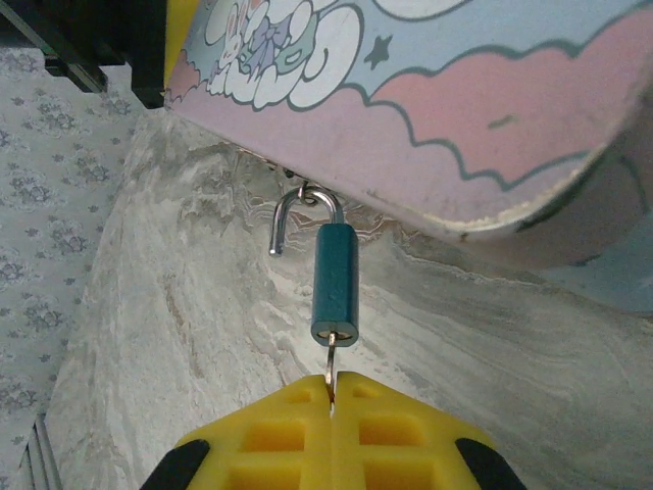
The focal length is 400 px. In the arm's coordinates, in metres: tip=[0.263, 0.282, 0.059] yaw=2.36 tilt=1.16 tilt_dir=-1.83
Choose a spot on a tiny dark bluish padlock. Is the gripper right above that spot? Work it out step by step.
Tiny dark bluish padlock: pixel (337, 250)
Spot straight below the gripper: (440, 406)
Gap right in the picture ~ 0.011 m (measured parallel to the ground, though from here the point appears left of the landing spot)
Gap up in the picture ~ 0.032 m
Picture right, in the arm's axes = (cos(yaw), sin(yaw)) = (cos(2.36), sin(2.36)) = (-0.710, 0.704)
Picture up, in the arm's axes = (-sin(yaw), cos(yaw)) = (-0.704, -0.710)
Move = gap right * picture right + gap up * picture up = 0.011 * (-0.710, 0.704) + 0.032 * (-0.704, -0.710) = (-0.030, -0.015) m
New position = tip + move = (0.263, 0.282) + (-0.030, -0.015) = (0.233, 0.267) m
Distance to move = sqrt((-0.030)**2 + (-0.015)**2) = 0.034 m
Lined up (within 0.02 m)? 0.034 >= 0.02, so no
